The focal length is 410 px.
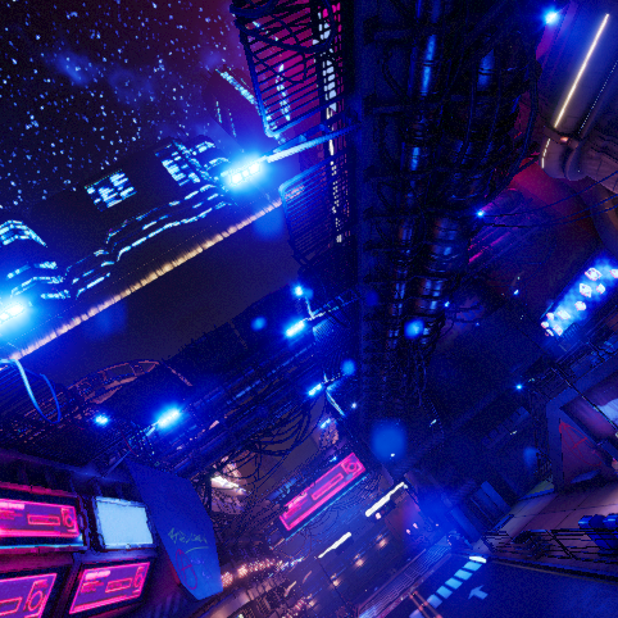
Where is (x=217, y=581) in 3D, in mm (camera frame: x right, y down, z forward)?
(-3952, 11864, 17503)

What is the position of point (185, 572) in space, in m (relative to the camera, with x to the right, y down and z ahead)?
(-4.66, 10.01, 15.33)

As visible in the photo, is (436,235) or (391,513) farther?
(391,513)

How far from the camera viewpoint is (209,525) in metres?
21.4

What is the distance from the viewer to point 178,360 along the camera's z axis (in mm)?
24422

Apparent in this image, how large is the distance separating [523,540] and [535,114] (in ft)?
63.7

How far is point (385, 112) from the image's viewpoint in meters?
9.20

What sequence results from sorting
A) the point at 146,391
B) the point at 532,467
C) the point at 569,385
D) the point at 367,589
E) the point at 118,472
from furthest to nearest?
the point at 367,589, the point at 532,467, the point at 146,391, the point at 569,385, the point at 118,472

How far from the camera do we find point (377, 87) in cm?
922

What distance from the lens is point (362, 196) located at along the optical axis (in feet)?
38.0

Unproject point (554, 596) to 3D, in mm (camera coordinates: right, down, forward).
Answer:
(9002, 10558, 14214)

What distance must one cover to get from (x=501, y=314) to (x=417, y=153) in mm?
33947

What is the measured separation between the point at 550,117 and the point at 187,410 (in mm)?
26000

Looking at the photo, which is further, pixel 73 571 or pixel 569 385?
pixel 569 385

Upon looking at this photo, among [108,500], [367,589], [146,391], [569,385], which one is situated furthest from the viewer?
[367,589]

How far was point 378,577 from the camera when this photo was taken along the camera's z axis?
194 ft

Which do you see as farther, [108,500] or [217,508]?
[217,508]

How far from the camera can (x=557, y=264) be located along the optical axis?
110ft

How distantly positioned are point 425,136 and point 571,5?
1294 centimetres

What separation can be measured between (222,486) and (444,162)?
37.4 metres

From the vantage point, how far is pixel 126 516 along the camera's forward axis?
13.8 metres

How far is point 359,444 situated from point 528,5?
110ft

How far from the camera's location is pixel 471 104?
8.98 metres
